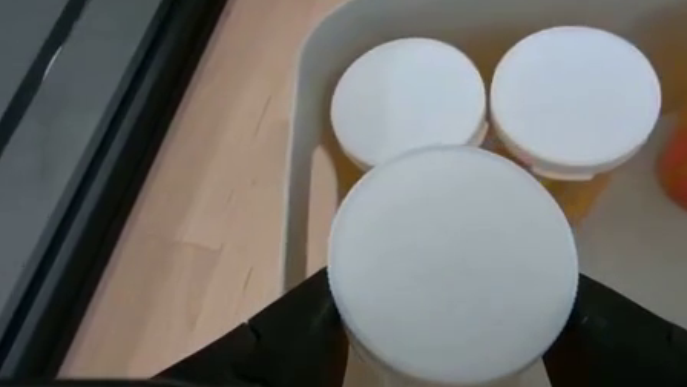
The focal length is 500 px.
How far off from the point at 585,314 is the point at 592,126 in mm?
65

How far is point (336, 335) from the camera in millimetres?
88

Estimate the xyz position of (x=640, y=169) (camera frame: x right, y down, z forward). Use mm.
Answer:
(113, -9, 177)

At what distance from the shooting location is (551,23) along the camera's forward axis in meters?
0.147

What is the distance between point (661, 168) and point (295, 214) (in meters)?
0.134

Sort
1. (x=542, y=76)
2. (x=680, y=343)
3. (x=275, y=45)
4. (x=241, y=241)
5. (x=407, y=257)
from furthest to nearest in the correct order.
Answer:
(x=275, y=45) > (x=241, y=241) > (x=542, y=76) > (x=407, y=257) > (x=680, y=343)

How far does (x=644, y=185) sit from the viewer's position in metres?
0.175

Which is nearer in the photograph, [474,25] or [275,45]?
[474,25]

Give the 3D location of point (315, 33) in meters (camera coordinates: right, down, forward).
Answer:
(-0.008, -0.045, 0.144)

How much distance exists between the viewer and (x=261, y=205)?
0.219 m

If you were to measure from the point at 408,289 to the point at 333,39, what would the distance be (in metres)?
0.090

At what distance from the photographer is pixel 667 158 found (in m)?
0.167

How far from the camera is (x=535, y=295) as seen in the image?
8.2 cm

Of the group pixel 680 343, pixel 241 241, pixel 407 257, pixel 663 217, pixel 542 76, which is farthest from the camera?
pixel 241 241

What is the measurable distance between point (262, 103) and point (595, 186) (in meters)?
0.154

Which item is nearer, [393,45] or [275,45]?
[393,45]

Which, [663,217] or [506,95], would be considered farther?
[663,217]

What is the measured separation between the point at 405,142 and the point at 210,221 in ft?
0.375

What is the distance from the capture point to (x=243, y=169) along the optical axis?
22.9cm

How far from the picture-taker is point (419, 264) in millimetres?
87

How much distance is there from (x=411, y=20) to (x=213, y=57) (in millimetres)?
143

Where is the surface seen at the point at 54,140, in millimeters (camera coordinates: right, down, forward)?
(-722, -132, 1329)

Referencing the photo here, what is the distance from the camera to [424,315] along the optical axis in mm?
84
